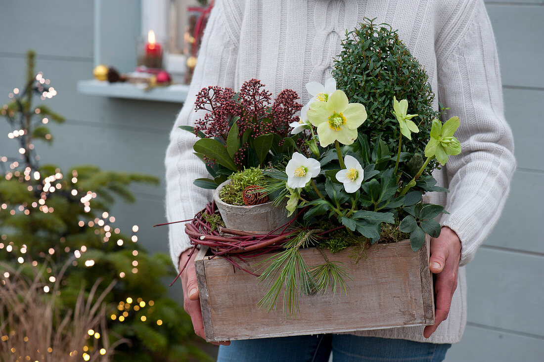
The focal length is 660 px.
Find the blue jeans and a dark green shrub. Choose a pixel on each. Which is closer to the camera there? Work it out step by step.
Blue jeans: at (335, 345), depth ≈ 118.7 cm
Dark green shrub: at (385, 80), depth ≈ 91.7 cm
Compare the depths: 91.7 < 118.7
Closer to the camera: dark green shrub
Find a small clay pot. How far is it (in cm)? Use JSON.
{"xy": [251, 215], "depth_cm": 90.9}
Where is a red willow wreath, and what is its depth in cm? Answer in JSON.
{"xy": [236, 239], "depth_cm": 91.8}
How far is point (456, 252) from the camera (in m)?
1.018
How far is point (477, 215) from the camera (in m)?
1.037
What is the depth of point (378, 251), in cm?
92.2
